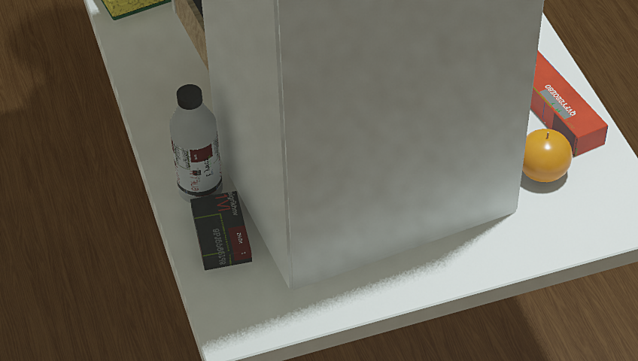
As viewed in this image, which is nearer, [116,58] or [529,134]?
[529,134]

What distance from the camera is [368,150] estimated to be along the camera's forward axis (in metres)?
1.576

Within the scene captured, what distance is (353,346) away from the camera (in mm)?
2389

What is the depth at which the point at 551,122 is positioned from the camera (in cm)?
185.9

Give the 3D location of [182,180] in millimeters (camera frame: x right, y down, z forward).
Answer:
(-169, 0, 1771)

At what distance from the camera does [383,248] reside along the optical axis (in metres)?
1.717

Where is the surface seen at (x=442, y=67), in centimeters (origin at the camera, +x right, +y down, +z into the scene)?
(13.2, -12.1, 153.0)

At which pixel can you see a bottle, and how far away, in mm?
(195, 146), 1717 mm

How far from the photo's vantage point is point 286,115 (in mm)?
1483

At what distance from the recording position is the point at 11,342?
7.899ft

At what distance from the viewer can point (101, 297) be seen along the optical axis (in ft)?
8.096

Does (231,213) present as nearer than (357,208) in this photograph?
No

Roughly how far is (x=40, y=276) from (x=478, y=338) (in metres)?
0.766

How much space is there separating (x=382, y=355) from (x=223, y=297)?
2.393 feet

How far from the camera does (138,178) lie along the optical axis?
2.650 m

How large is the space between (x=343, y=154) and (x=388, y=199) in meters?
0.116

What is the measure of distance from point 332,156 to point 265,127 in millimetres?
79

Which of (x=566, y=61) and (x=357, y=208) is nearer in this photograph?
(x=357, y=208)
